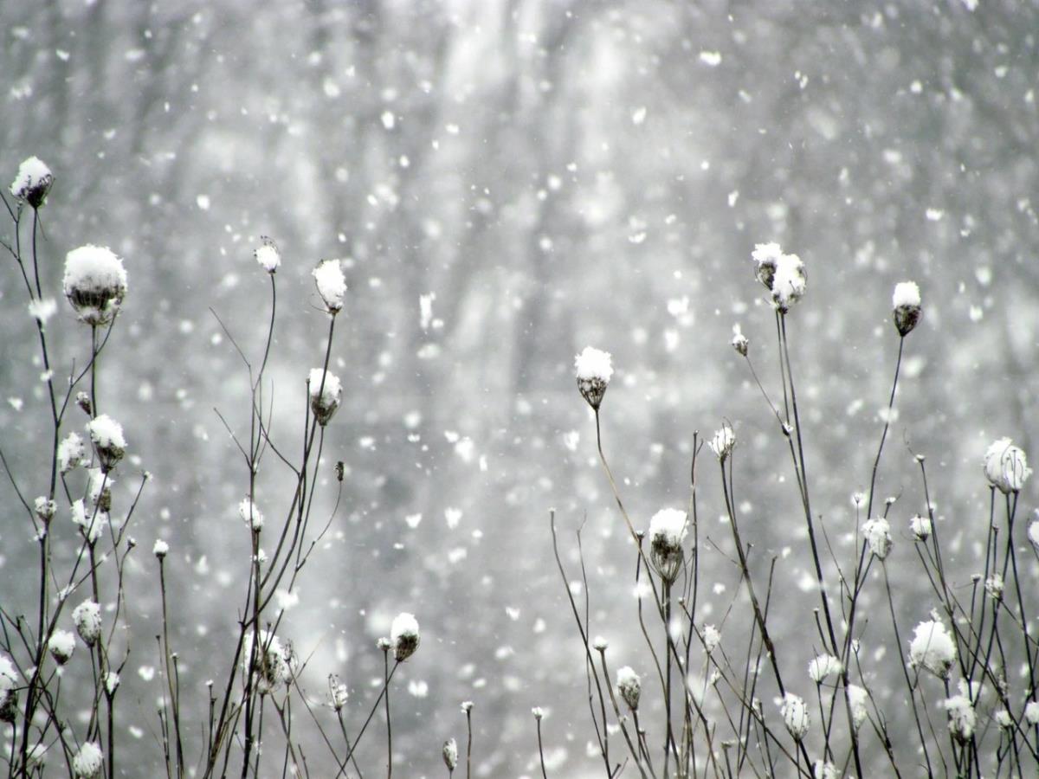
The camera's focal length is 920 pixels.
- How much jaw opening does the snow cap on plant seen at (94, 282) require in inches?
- 1.6 in
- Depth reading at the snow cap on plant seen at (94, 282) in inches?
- 24.0 in
